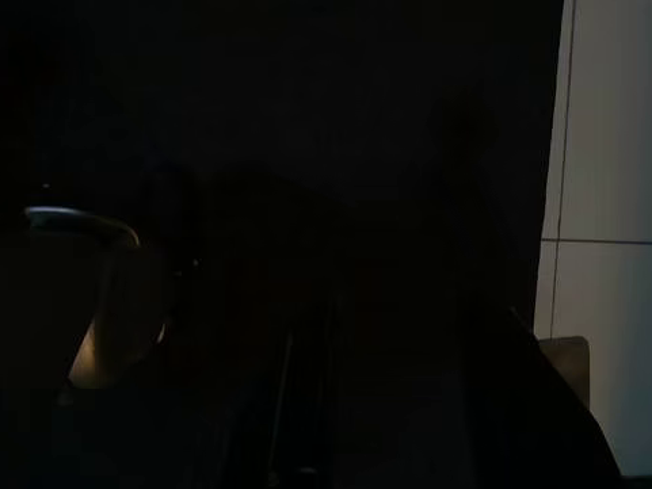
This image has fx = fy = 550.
**What's nearer the camera in this picture, pixel (587, 358) or pixel (84, 167)?**
pixel (84, 167)

**What's the depth of pixel (358, 152) in this frame, in centimeters?**
roughly 64.6 centimeters

**Camera-to-pixel (372, 174) range, in centimeters?**
roughly 65.1 centimeters

**Find the distance between pixel (256, 98) and the camera. [centimeters]**
roughly 62.6 centimeters

**I want to know how far pixel (358, 152) is from pixel (259, 140). [centimeters]**
roughly 11.6 centimeters

**At what distance from the camera does pixel (557, 61) appear, in centimeters?**
roughly 67.7 centimeters

**Pixel (259, 140) is how far from the camera, in centimeters?**
roughly 63.0 centimeters

